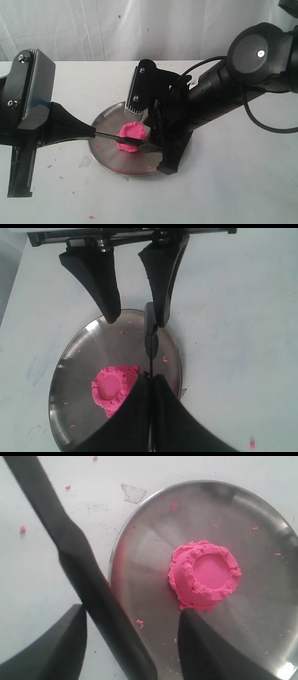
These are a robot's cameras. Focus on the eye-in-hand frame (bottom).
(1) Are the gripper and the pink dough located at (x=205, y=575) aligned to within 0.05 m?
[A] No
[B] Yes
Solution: A
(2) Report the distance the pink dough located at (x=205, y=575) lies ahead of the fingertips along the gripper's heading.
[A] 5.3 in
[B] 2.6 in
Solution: A
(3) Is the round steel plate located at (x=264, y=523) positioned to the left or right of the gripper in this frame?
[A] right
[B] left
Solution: A
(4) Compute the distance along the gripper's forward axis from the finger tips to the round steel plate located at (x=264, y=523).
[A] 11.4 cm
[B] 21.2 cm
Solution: B
